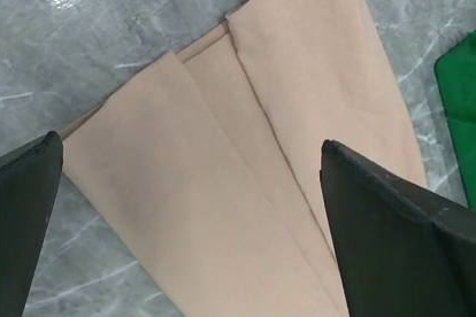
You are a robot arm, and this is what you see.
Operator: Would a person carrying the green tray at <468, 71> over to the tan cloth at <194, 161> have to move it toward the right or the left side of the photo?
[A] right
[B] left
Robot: [B] left
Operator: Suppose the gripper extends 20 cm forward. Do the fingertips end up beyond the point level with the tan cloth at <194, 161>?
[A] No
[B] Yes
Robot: [B] Yes
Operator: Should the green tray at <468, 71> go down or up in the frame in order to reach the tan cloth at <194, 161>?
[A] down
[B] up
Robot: [A] down
